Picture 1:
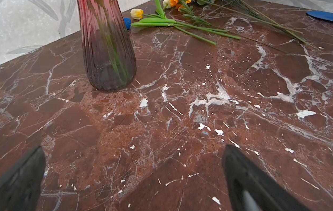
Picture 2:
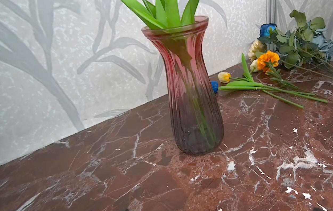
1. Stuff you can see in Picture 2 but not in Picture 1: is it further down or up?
up
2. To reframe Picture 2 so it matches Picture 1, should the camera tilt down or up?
down
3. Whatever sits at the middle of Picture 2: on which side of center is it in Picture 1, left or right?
left
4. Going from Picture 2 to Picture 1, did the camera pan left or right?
right
